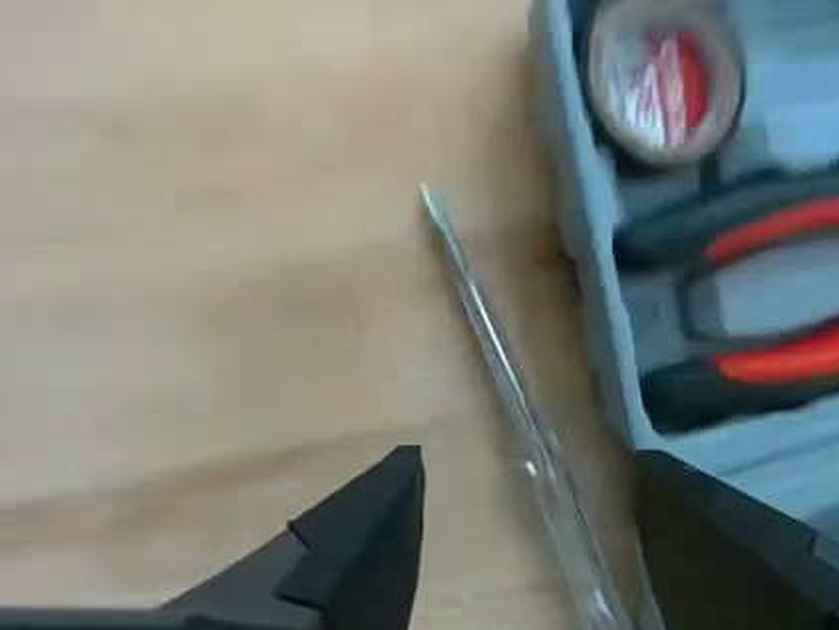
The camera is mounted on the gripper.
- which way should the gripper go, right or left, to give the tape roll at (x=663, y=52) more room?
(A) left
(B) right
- (A)
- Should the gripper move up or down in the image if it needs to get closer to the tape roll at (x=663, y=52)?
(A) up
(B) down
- (A)
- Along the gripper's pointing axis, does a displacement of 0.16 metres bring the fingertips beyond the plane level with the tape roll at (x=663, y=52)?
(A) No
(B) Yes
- (B)
